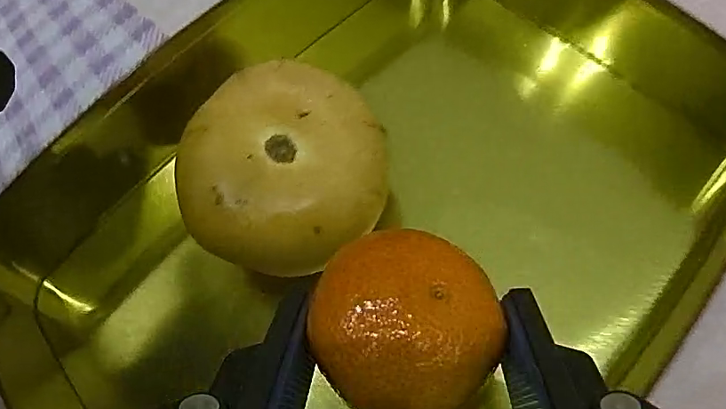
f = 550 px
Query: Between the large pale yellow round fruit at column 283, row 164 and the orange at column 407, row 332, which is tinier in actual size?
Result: the orange
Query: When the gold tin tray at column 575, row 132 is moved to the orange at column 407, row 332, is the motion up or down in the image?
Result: down
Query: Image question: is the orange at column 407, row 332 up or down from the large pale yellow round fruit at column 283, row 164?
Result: down
